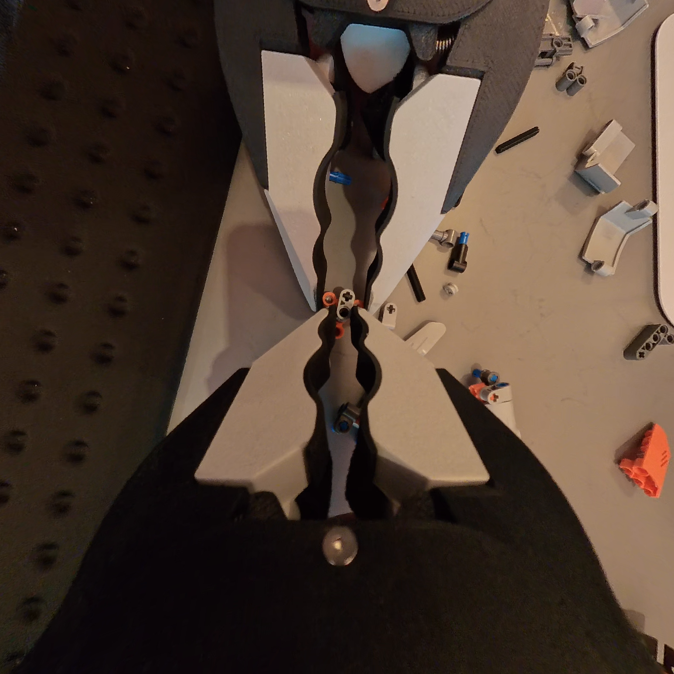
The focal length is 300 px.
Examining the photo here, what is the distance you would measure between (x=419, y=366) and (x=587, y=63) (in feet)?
0.852

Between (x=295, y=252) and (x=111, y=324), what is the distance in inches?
3.47

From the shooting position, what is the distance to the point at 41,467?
128 mm

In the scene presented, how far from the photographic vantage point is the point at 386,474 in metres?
0.070

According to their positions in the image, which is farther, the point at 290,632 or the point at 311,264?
the point at 311,264

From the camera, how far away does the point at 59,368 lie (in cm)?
13.1

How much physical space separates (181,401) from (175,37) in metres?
0.175

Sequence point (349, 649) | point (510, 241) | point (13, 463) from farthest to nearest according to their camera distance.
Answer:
point (510, 241) > point (13, 463) > point (349, 649)

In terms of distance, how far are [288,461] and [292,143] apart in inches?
4.17

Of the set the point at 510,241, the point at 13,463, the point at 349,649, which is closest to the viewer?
the point at 349,649

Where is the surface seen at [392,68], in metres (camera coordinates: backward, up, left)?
(-0.110, 0.098, -0.020)

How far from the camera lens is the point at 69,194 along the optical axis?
13.5 centimetres

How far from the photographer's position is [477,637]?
0.130 feet

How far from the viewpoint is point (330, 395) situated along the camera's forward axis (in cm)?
16.7

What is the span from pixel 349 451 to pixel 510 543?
0.120 meters

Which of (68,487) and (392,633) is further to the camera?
(68,487)

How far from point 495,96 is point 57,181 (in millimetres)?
177

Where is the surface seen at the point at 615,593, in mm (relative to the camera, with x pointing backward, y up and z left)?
(-182, -162, -176)

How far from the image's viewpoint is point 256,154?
0.112 m

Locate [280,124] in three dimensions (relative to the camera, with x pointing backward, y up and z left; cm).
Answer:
(-10.5, 7.4, 2.0)

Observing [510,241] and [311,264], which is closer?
[311,264]

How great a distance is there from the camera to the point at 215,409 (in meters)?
0.080

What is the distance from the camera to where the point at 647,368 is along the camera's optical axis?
193 millimetres
